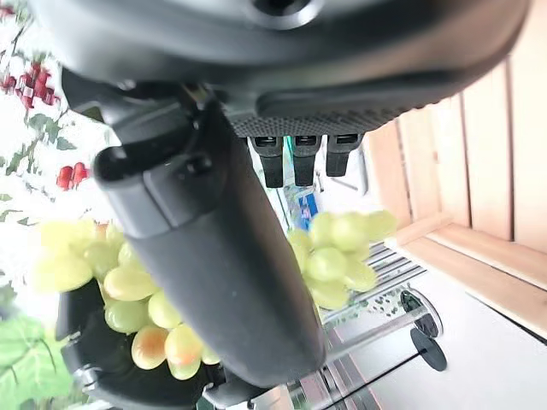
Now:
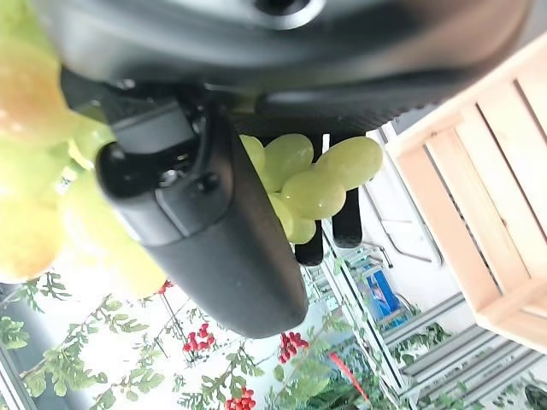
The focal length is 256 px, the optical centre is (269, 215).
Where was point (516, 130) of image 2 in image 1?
hidden
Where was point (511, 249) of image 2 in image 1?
[433, 183]
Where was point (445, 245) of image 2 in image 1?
[379, 171]
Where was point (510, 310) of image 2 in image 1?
[415, 236]
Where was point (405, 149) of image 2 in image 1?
hidden
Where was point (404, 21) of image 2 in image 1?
on the gripper
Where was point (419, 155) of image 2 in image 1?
hidden
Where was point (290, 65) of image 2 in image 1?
on the gripper
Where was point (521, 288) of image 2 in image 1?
[430, 218]
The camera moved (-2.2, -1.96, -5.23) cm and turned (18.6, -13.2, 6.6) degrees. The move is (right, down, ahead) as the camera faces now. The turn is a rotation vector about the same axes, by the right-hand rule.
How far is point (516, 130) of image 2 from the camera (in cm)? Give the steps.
Same point in image 1: hidden, so can't triangulate
Depth: about 37.3 cm
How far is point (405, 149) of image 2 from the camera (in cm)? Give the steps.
Same point in image 1: hidden, so can't triangulate
Depth: about 48.0 cm
